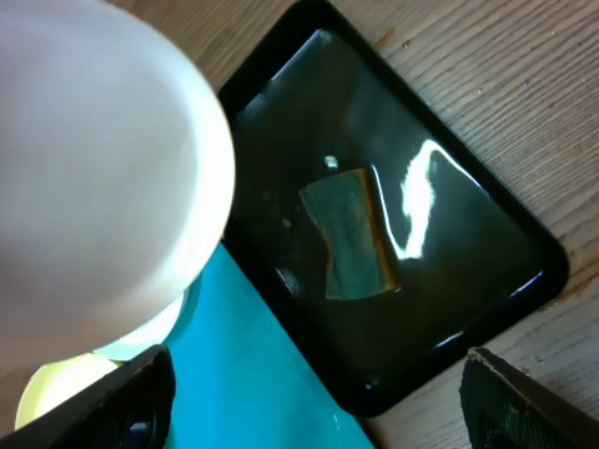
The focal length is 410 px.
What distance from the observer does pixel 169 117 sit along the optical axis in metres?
0.204

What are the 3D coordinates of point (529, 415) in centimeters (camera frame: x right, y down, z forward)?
(3.8, 3.1, 6.4)

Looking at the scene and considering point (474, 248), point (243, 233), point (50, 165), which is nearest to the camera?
point (50, 165)

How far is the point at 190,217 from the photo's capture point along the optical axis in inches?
8.45

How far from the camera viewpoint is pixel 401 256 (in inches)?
12.05

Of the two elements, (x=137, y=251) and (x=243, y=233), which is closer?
(x=137, y=251)

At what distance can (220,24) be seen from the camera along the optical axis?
14.69 inches

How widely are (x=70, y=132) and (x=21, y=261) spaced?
0.215ft

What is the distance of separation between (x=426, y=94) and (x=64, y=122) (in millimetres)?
236

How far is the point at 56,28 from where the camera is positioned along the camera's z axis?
177mm

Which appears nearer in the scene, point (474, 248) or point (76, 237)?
point (76, 237)

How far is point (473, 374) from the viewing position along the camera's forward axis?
87mm

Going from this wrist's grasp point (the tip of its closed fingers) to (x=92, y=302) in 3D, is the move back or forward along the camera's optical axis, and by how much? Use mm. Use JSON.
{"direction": "forward", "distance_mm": 111}

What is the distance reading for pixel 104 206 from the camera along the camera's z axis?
20.6 cm

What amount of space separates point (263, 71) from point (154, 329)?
0.268m

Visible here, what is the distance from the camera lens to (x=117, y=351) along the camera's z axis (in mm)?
428

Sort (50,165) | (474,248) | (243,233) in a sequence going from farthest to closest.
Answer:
(243,233)
(474,248)
(50,165)

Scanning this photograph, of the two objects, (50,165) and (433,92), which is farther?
(433,92)

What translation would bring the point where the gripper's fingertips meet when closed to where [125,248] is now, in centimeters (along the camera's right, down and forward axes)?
(-9.3, -2.2, 11.6)

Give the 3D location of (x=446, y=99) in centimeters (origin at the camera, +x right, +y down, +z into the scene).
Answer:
(10.8, -9.2, 29.2)

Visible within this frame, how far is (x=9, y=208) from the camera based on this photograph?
0.193 m

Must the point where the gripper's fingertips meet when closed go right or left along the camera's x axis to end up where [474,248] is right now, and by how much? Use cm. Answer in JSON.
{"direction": "right", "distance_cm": 12.2}

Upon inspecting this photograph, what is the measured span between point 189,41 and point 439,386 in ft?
1.227

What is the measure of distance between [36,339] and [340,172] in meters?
0.224

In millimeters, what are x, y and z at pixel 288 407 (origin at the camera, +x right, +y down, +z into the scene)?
(-9, 159, 353)

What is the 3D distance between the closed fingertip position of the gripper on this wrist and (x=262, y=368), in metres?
0.286

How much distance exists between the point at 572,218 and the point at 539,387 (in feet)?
0.783
